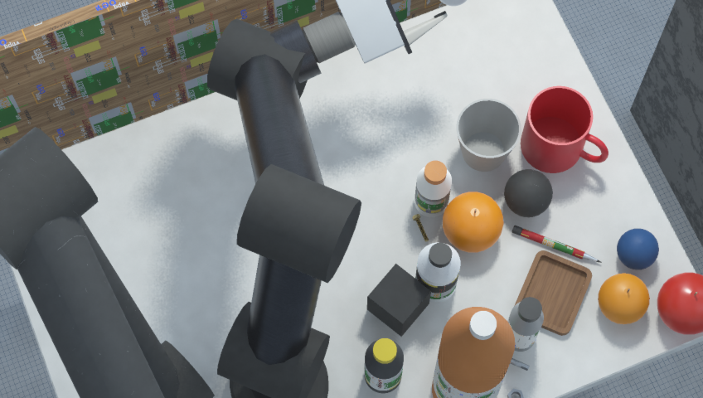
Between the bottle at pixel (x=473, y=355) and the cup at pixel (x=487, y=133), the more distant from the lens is the cup.
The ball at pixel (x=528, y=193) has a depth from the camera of 2.03 m.
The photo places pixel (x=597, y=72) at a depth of 3.04 m.
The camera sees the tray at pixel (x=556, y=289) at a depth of 2.05 m.
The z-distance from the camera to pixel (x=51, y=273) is 1.43 m.
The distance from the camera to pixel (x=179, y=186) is 2.11 m.
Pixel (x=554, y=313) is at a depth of 2.04 m.
